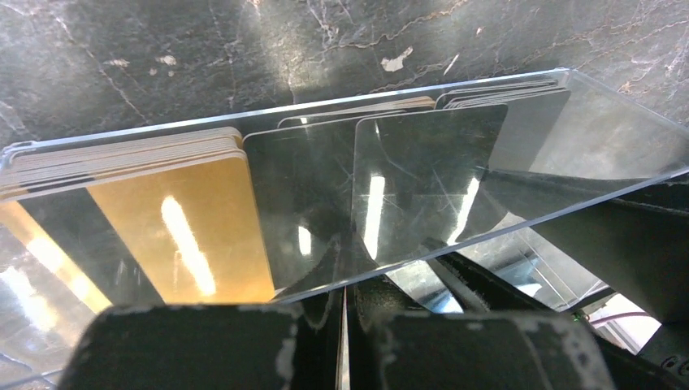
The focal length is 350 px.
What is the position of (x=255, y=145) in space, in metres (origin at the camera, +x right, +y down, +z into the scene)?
(-0.029, -0.016, 0.107)

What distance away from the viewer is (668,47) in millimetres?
163

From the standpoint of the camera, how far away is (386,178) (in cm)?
12.0

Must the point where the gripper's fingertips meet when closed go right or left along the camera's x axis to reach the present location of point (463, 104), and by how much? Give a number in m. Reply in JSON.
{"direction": "right", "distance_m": 0.044}

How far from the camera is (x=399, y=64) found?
0.11 m

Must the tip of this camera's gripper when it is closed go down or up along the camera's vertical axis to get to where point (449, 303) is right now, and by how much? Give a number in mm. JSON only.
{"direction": "down", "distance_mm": 61}

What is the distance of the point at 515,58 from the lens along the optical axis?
0.427 feet

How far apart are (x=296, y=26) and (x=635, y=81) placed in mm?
174

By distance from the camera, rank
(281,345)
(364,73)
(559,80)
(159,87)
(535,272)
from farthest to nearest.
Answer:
(535,272), (559,80), (364,73), (159,87), (281,345)

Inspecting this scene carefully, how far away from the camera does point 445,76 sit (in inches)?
4.86

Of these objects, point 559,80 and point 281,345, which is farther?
point 559,80

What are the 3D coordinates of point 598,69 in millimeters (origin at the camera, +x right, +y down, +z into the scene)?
(109, -56, 154)

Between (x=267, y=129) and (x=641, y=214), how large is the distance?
114 millimetres

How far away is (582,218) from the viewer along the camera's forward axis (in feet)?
0.40

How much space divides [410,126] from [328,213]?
0.138 feet

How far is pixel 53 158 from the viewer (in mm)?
88

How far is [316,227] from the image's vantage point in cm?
11.3

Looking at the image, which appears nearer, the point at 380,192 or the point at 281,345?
the point at 281,345

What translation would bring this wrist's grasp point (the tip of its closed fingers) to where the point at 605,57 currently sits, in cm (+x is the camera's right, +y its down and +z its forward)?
(11.2, -7.8, 0.1)

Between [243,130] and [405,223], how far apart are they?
5.9 cm

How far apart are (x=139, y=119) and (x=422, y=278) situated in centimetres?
19.1

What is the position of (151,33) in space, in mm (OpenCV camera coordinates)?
(-46, -38, 81)

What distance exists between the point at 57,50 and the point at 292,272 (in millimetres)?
80

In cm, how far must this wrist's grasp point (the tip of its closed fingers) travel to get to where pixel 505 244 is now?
14.9

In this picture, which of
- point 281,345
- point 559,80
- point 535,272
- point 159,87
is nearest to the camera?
point 281,345

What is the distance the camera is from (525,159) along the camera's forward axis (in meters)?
0.13
